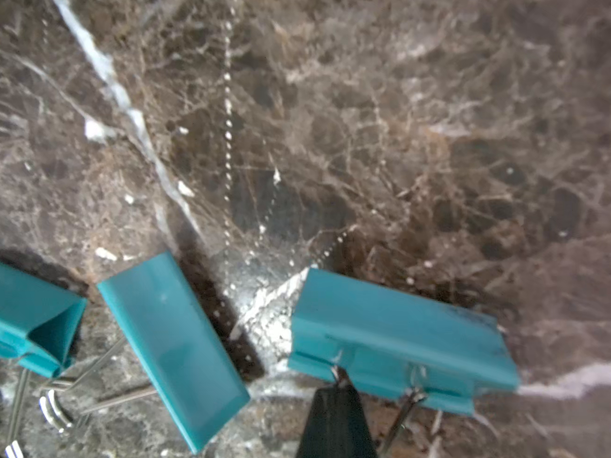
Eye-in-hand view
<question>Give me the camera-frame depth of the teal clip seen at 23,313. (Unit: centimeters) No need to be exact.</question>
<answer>10 cm.</answer>
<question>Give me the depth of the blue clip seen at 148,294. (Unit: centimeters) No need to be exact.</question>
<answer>9 cm.</answer>
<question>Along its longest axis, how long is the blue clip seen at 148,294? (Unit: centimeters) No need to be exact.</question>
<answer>5 cm.</answer>
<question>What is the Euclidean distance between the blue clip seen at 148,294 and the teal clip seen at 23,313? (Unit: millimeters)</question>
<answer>48 mm.</answer>
